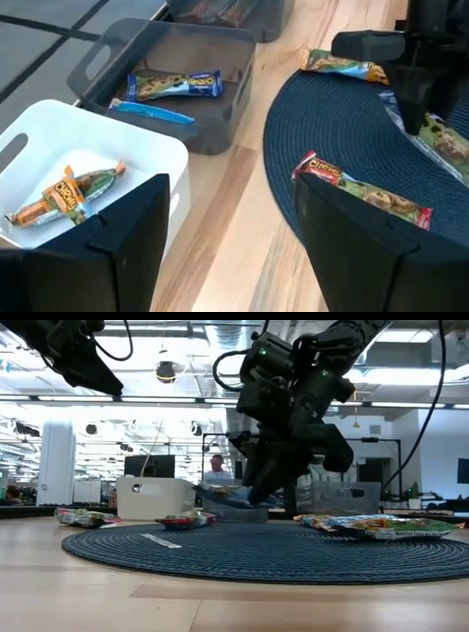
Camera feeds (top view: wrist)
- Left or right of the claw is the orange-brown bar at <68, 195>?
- In this image, the orange-brown bar at <68, 195> sits on the gripper's left.
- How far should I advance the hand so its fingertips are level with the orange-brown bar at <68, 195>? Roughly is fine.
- In the pointing direction, the distance still to close between the jaws and the orange-brown bar at <68, 195> is 7 in.
